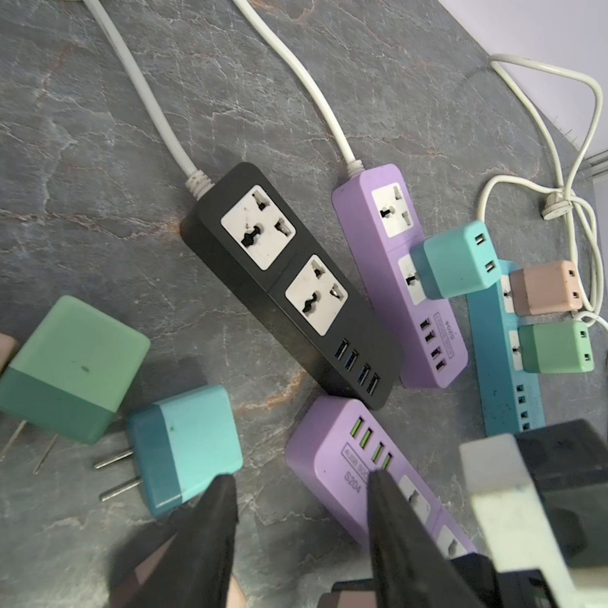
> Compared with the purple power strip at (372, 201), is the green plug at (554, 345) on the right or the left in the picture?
Right.
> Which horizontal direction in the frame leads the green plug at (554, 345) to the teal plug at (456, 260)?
Left.
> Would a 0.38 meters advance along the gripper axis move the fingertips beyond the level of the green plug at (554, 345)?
Yes.
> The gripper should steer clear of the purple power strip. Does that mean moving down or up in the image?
Down.
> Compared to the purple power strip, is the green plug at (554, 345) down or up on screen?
Down.
